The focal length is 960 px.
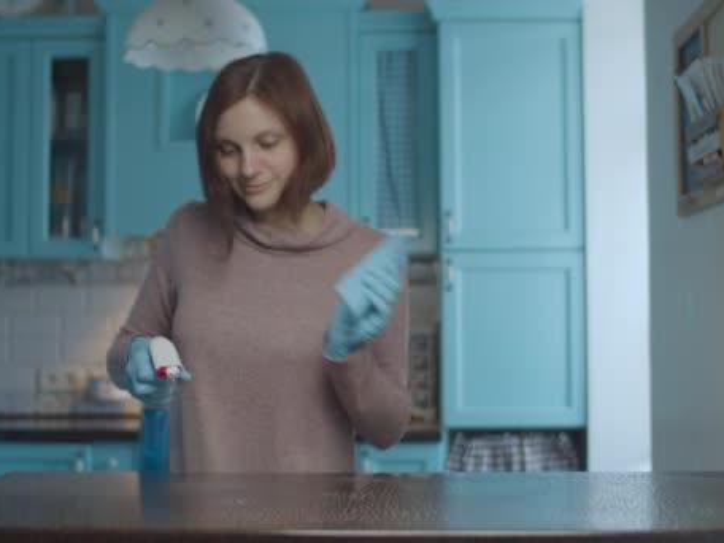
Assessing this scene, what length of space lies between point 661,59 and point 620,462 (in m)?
1.45

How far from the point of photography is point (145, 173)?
326 cm

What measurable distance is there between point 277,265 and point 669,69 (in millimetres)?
1117

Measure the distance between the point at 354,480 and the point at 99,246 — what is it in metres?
2.42

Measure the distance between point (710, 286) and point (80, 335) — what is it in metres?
2.44

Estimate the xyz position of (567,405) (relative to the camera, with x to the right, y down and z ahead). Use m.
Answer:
(0.66, 0.43, 3.10)

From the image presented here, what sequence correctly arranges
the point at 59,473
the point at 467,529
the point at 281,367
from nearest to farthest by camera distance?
the point at 467,529
the point at 59,473
the point at 281,367

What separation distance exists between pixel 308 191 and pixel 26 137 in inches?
86.4

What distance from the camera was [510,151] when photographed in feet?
10.3

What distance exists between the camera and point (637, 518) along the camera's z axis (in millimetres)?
830

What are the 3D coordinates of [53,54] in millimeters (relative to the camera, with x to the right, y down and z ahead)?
(-1077, -756, 3350)

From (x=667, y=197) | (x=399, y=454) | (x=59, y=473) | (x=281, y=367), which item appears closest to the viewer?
(x=59, y=473)

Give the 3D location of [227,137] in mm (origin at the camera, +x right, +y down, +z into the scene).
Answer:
(-193, -193, 1382)

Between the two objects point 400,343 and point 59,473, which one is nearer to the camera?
point 59,473

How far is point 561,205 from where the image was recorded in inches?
123

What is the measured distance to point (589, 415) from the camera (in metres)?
3.09

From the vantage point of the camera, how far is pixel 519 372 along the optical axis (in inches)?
122

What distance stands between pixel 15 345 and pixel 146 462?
8.01 ft

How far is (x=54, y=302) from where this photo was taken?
11.8ft

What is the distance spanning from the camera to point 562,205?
3.13 meters

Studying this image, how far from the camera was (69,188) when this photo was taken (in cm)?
334

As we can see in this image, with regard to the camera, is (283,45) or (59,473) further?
(283,45)

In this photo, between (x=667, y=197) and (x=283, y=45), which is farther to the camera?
(x=283, y=45)
